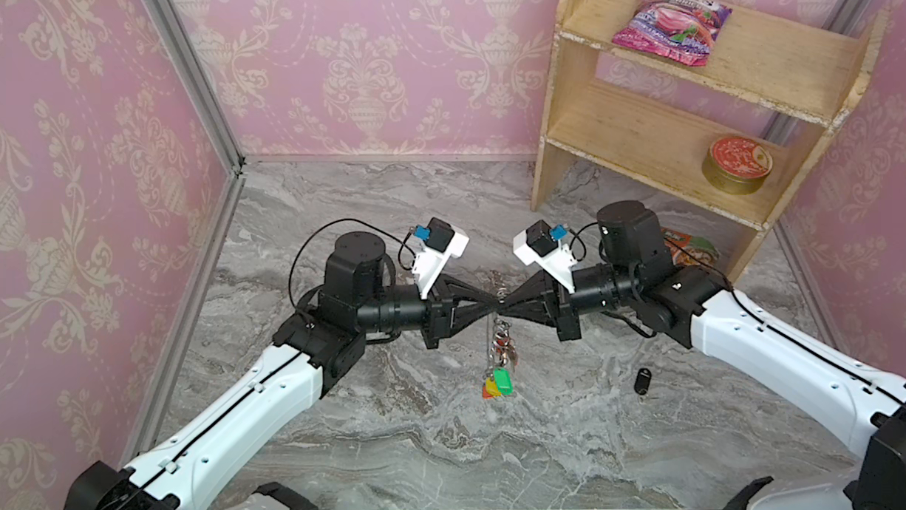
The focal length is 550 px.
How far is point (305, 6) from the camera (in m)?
0.997
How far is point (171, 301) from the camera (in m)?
1.034
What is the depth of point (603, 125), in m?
0.997
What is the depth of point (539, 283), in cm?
68.7
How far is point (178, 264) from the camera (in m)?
1.059
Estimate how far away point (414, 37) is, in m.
1.040
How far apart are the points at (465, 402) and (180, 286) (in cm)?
60.6
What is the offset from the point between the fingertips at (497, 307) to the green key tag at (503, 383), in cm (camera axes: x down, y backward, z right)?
10.2, -0.4, 0.8
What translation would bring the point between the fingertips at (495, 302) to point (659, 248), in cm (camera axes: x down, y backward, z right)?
-7.7, 9.0, 18.4
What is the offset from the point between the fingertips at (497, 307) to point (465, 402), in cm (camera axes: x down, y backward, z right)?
18.1, -16.0, -4.4
